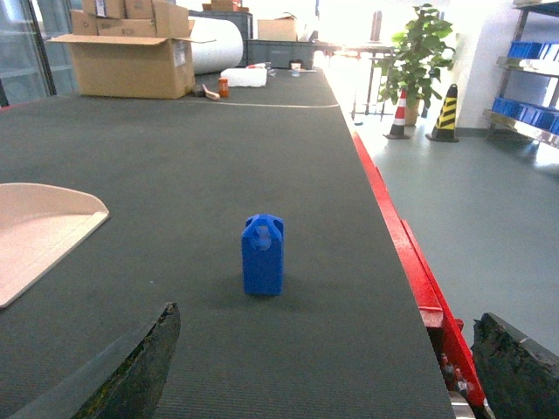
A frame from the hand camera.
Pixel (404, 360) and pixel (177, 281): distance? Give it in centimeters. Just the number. 27.7
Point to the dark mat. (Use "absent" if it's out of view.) (217, 157)
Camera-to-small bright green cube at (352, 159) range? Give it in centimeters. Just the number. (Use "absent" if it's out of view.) absent
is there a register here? No
